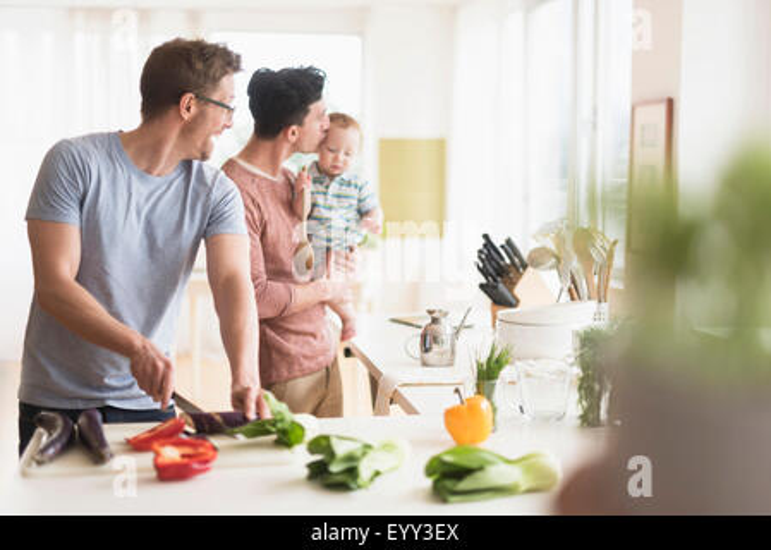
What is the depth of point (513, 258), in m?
2.73
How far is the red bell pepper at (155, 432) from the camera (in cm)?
138.3
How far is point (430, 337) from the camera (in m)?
2.27
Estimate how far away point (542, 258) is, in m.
2.39
